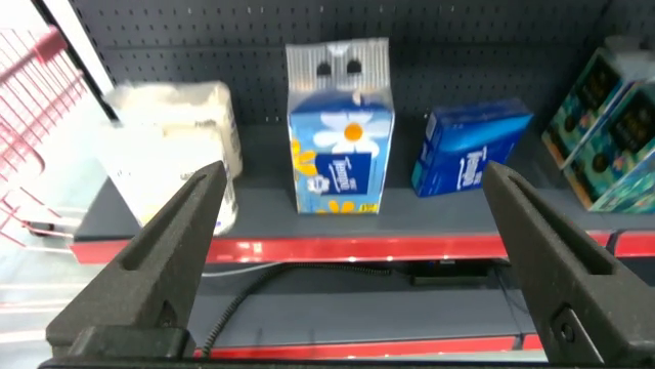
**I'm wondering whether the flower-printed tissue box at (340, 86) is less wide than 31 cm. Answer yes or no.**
yes

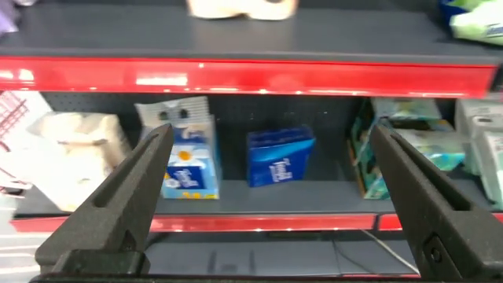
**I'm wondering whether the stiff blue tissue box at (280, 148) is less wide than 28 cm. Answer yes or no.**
yes

